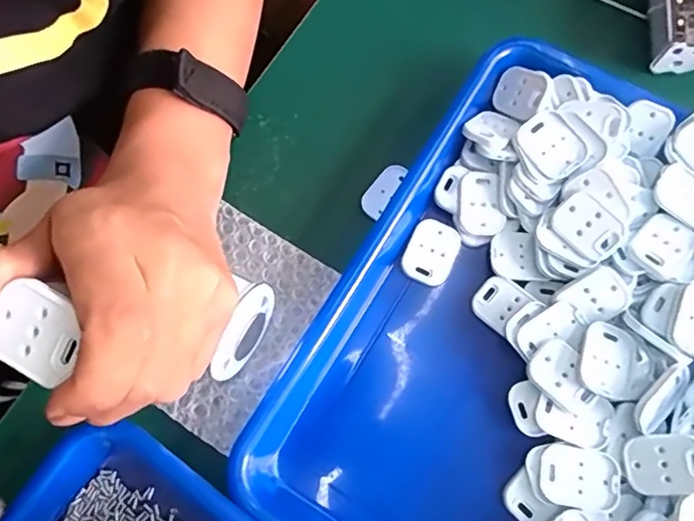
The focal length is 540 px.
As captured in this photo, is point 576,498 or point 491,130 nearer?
point 576,498

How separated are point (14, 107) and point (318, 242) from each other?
17.5cm

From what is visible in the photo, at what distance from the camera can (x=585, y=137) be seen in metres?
0.320

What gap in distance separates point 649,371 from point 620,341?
0.072ft

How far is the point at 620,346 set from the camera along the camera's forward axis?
0.301 meters

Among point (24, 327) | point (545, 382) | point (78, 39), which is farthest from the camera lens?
point (545, 382)

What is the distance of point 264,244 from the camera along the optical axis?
34.7 cm

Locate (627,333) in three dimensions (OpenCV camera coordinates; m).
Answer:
(0.156, 0.040, 0.300)

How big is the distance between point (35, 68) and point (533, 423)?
1.011ft

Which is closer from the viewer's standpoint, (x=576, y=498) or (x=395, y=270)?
(x=576, y=498)

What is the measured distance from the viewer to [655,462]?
11.01 inches

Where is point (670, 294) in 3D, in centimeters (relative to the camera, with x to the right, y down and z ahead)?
(18.0, 1.9, 30.1)

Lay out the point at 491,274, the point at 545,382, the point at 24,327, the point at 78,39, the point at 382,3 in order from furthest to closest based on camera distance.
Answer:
the point at 382,3 > the point at 491,274 > the point at 545,382 > the point at 78,39 > the point at 24,327

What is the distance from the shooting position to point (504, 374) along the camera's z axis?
313 millimetres

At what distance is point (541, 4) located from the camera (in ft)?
1.372

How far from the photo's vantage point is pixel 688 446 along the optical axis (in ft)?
0.900

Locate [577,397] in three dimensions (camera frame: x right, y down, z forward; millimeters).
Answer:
(125, 74, 294)

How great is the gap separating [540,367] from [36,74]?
295 mm

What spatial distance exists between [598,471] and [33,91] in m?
0.344

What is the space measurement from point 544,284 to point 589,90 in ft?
0.403

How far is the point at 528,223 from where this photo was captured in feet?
1.071

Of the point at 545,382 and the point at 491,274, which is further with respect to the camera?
the point at 491,274

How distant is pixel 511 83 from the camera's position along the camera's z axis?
1.149 feet
